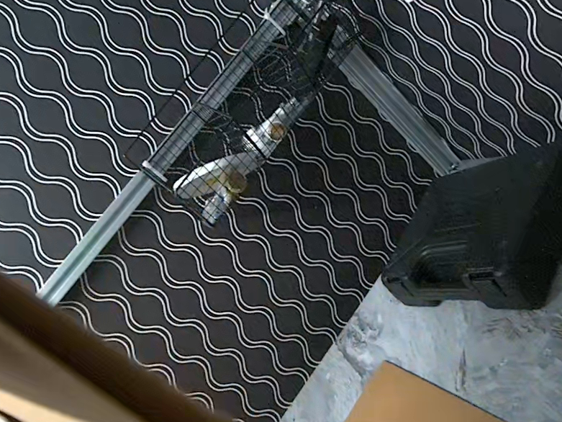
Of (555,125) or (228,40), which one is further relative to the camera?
(228,40)

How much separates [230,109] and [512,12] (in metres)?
0.444

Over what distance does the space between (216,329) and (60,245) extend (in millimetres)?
267

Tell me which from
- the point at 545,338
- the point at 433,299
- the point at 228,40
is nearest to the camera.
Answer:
the point at 545,338

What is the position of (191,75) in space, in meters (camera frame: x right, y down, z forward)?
(-0.141, -0.204, 0.798)

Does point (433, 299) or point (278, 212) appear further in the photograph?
point (278, 212)

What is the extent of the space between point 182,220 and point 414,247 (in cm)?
37.4

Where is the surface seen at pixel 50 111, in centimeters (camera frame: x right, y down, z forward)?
(-33.3, -13.5, 74.5)

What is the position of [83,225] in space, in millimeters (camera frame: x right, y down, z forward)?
(-294, 21, 758)

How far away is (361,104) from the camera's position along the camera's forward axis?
35.01 inches

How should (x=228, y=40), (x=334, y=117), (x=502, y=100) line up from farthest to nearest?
(x=334, y=117)
(x=228, y=40)
(x=502, y=100)

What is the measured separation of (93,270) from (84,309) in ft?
0.184

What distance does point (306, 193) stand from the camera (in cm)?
85.9

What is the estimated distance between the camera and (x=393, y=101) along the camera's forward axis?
876mm

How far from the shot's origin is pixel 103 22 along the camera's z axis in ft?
2.507

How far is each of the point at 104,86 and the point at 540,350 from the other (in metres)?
0.679

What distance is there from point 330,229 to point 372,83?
0.844 feet

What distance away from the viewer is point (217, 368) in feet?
2.690

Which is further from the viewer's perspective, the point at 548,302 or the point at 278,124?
the point at 278,124

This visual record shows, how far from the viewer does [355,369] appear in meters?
0.703

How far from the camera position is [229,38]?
816 millimetres

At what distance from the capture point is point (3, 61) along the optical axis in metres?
0.728

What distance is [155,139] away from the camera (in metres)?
0.786
